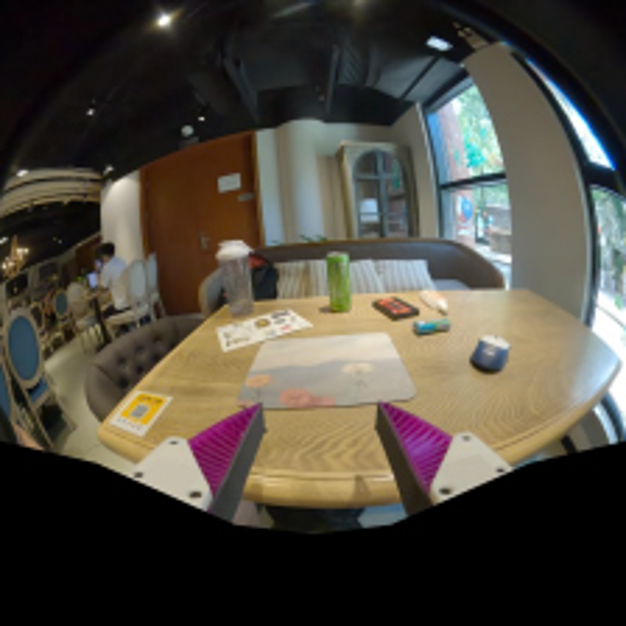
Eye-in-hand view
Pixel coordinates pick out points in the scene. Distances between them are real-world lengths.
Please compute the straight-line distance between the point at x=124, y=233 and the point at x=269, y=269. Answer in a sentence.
distance from the point at x=124, y=233 to the point at x=269, y=269 is roughly 2.84 meters

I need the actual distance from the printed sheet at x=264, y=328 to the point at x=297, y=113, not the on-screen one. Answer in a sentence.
A straight line from the printed sheet at x=264, y=328 to the point at x=297, y=113 would be 3.30 meters long.

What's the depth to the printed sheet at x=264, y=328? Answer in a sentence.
The scene depth at the printed sheet at x=264, y=328 is 0.59 meters.

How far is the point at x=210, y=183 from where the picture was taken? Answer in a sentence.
The distance between the lens and the point at x=210, y=183 is 2.78 meters.

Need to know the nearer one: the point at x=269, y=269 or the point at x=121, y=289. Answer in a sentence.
Comparing how far the point at x=269, y=269 and the point at x=121, y=289 are from the camera, the nearer is the point at x=269, y=269.

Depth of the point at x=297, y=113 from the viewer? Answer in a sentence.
In camera coordinates, the point at x=297, y=113 has a depth of 2.45 meters.

